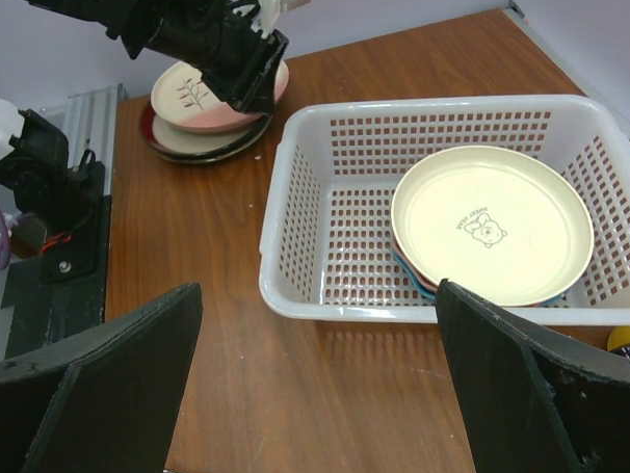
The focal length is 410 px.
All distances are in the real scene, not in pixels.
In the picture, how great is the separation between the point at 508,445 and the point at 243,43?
432 mm

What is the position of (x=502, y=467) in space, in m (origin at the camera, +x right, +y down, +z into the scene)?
(0.044, 0.054, 0.094)

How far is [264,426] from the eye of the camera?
391 mm

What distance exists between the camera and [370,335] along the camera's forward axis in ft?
1.401

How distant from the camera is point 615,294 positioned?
14.38 inches

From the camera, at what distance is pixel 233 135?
58.0 centimetres

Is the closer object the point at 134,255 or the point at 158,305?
the point at 158,305

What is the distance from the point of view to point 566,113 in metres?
0.439

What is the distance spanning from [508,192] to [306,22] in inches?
19.11

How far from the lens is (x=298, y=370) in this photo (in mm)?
416

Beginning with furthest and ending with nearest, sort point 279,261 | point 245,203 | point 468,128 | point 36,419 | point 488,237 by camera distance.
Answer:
point 245,203
point 468,128
point 488,237
point 279,261
point 36,419

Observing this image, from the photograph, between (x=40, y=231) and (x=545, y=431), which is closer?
(x=545, y=431)

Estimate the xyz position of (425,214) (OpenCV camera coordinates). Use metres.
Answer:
(0.121, -0.024, 0.446)

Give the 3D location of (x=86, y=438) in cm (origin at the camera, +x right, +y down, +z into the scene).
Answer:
(-4.4, 3.8, 7.7)

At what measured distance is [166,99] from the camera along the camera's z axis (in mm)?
615

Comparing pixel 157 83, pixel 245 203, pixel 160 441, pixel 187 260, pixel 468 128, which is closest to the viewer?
pixel 160 441

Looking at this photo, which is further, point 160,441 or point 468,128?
point 468,128

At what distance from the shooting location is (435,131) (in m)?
0.475

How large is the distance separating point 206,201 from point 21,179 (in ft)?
0.681

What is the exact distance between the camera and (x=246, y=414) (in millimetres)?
399

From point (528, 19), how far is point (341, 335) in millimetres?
669

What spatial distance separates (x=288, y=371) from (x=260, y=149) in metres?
0.329
